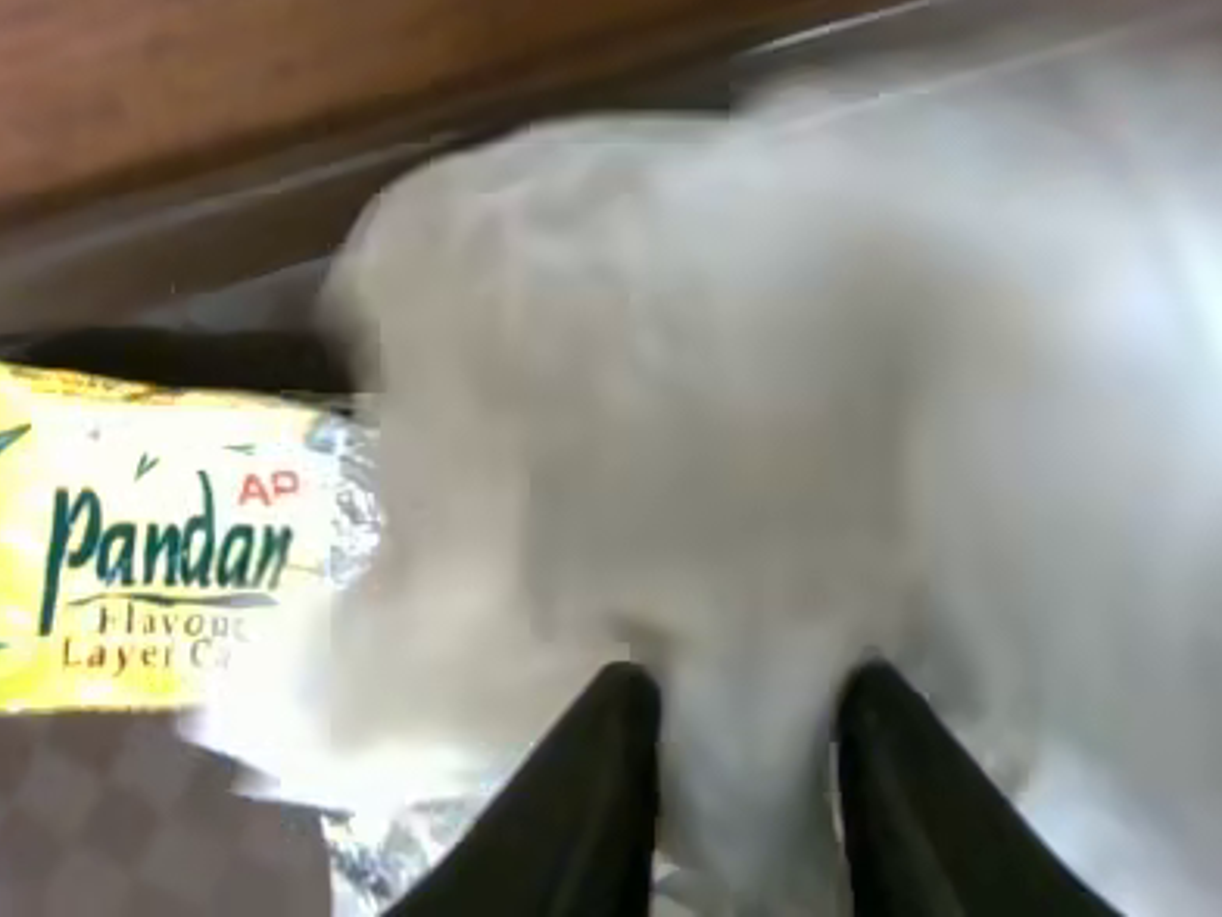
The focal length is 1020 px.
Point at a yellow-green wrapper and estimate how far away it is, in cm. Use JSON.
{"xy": [129, 509], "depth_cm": 15.4}
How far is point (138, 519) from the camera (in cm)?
15.4
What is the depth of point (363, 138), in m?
0.170
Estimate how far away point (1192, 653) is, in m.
0.173
